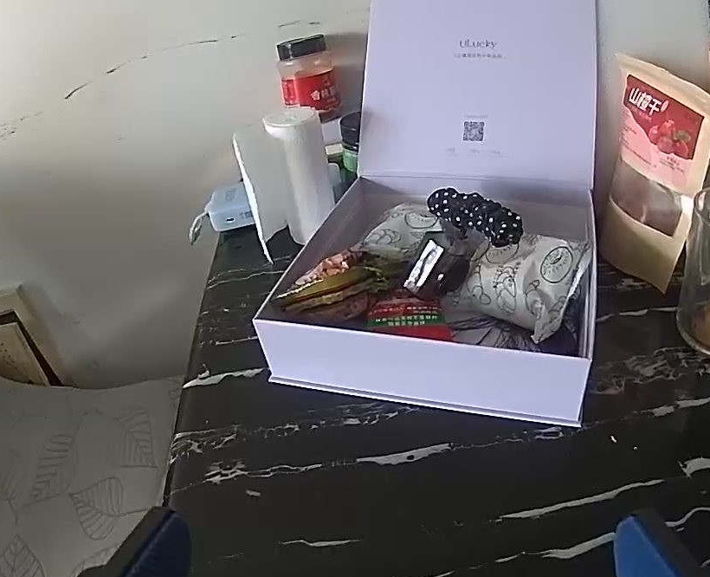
In this photo, does the point at (155, 204) lie less than 100 centimetres from the point the shot was taken from?
Yes.
Give me the range from the camera to the point at (108, 10). Use cm. Round it. Say it as you would aloud.
Fifty-nine centimetres.
Could you estimate how far the point at (519, 11) is from the camera, in cm? Round it. Say it as you would aloud.
Forty-five centimetres.
How far off is the point at (529, 451) from whoever took this picture, in cm? Round it. Say it as you would aloud.
Thirty-one centimetres.
What's the depth to the point at (182, 318), in cm? Round it. Say it as you would aloud.
Eighty-nine centimetres.
Kindly provide the distance between the point at (108, 10) and the point at (155, 204). Use cm. Round it. Say it as you would aloud.
Thirty centimetres.
Under 30 centimetres from the camera, the point at (258, 60)?
No.
Camera-to-point at (231, 480) range, in cm? Round it. Say it as you would aloud.
Thirty-three centimetres.
